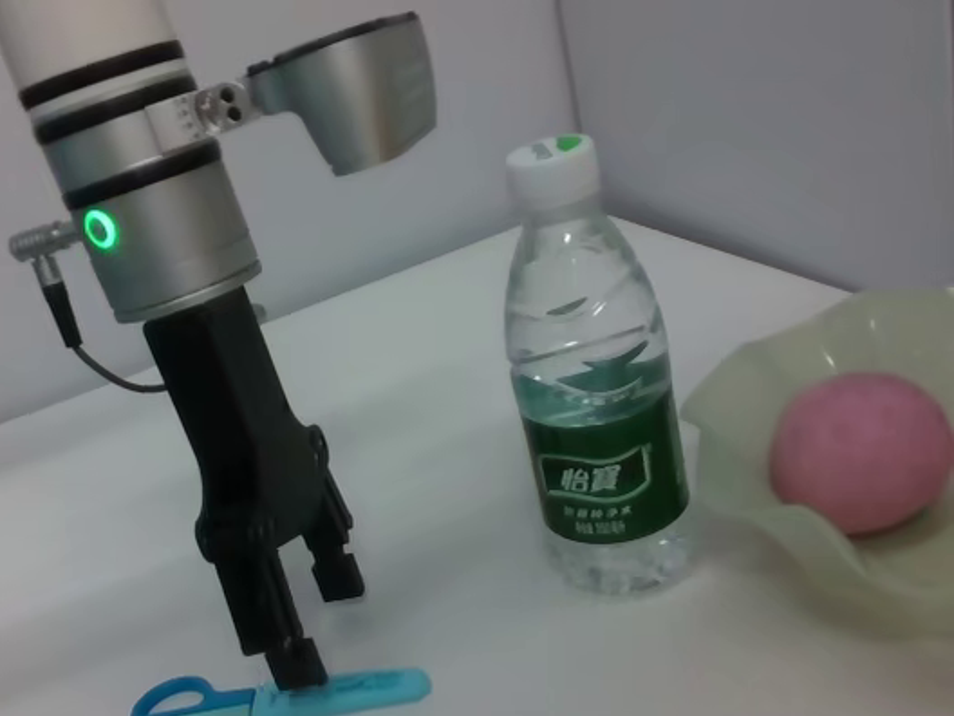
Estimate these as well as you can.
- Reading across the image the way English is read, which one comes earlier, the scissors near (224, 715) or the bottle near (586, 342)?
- The scissors.
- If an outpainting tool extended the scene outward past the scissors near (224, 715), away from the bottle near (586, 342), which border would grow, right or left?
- Left.
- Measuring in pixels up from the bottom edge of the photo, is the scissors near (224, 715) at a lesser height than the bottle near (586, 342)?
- Yes.
